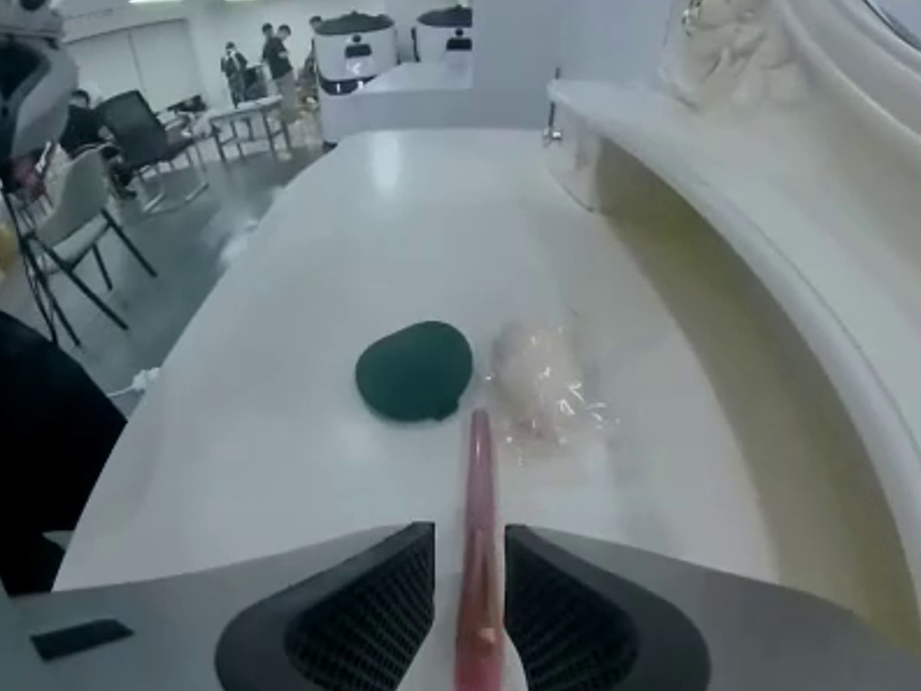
What's the distance from my viewpoint to the thin pink pencil?
Answer: 101 mm.
I'd like to know the width of the dark green round compact.
Answer: 58 mm.
